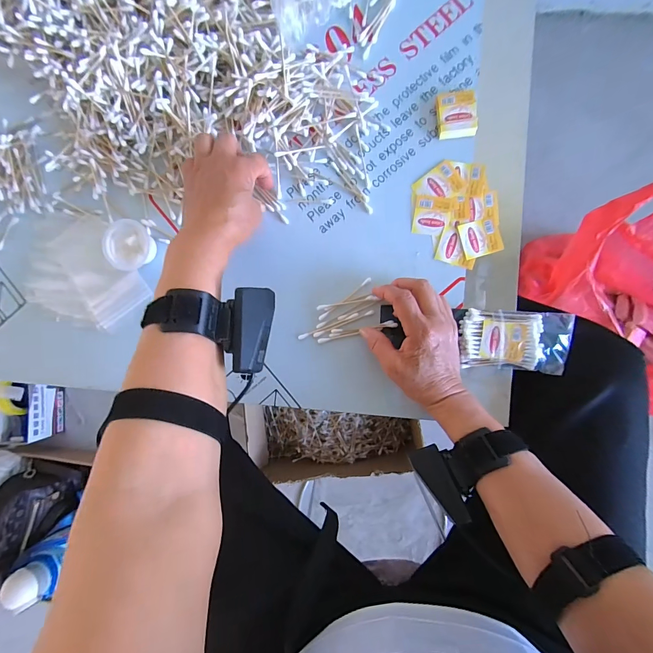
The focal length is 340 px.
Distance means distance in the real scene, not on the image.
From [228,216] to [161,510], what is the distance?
234mm

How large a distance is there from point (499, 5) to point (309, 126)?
0.256 metres

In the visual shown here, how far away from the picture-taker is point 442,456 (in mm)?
329

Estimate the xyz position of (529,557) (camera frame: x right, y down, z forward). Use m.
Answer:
(0.156, 0.177, 0.265)

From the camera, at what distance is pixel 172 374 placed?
24.2cm

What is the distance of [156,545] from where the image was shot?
18.7 centimetres

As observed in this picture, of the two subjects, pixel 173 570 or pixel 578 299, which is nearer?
pixel 173 570

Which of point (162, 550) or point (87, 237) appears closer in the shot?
point (162, 550)

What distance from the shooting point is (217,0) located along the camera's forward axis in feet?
1.190

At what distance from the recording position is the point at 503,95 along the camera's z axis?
0.404m

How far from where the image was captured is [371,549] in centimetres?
81.0

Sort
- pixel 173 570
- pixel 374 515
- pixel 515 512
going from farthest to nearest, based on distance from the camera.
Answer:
pixel 374 515
pixel 515 512
pixel 173 570

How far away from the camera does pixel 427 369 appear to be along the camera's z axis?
0.331 meters

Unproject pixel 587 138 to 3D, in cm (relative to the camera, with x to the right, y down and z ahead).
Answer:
(66.7, -48.0, 88.3)

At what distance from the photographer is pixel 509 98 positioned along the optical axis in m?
0.400

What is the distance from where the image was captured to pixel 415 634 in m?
0.269

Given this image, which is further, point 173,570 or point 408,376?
point 408,376

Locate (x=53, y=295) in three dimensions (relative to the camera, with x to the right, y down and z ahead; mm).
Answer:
(-321, -36, 404)

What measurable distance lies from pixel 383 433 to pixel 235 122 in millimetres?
650

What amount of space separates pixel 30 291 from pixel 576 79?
1221 millimetres

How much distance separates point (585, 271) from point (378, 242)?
41.5cm

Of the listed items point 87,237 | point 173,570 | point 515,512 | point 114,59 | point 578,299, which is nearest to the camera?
point 173,570

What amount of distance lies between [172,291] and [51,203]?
0.897 feet
